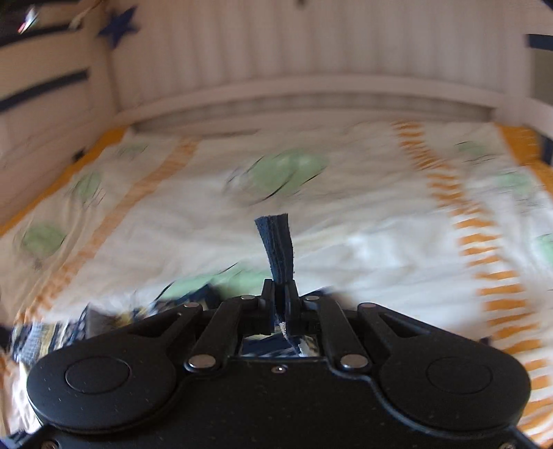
(1) I need the actual distance from the navy knitted sleeve cuff at (x=276, y=245) to the spot at pixel (x=174, y=70), not the on-screen one. [metres]
Solution: Approximately 1.144 m.
(2) What is the distance between the camera and the spot at pixel (x=322, y=208)? [metres]
Solution: Approximately 0.502 m.
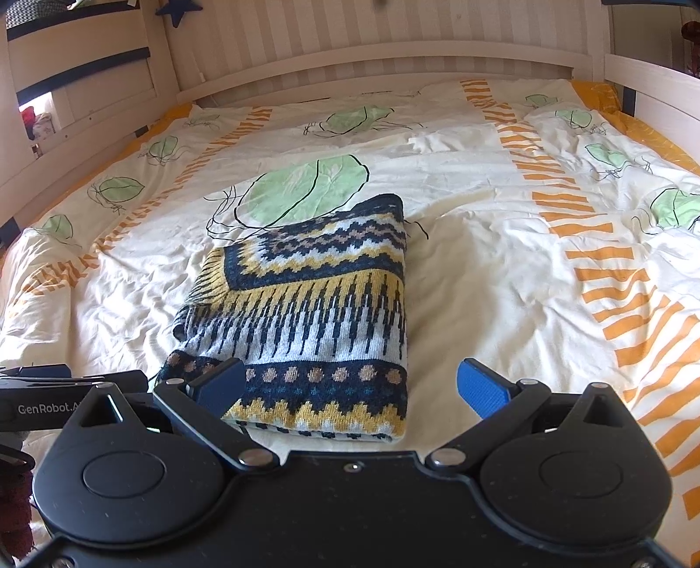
(3) I need the actual distance from the spot at pixel (x=167, y=102) to the white wooden bed rail at (x=393, y=50), not the on-screen one. [metres]
Solution: Approximately 1.029 m.
(4) What is the distance between the camera and the white wooden bed rail at (x=393, y=50)? [metres]
Solution: Approximately 0.996 m.
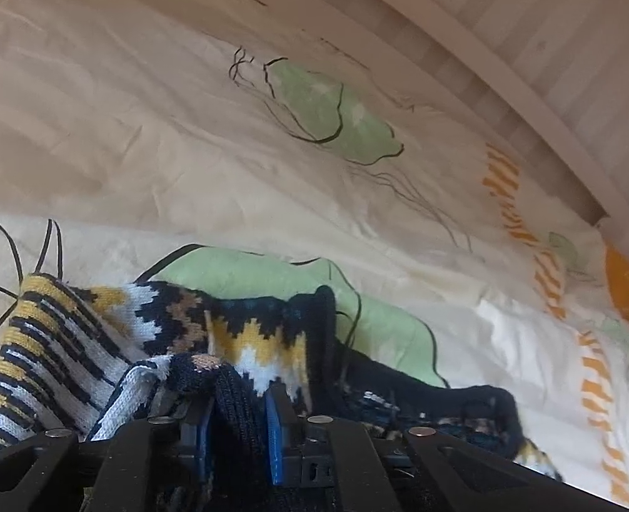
(5) I need the actual distance from the bedspread at (x=61, y=125) to the small knitted sweater at (x=149, y=338), not the on-screen one. [metres]
Solution: Approximately 0.166 m.
(6) What is the distance between the camera and the small knitted sweater at (x=149, y=338)? [metres]
Solution: Approximately 0.183 m.
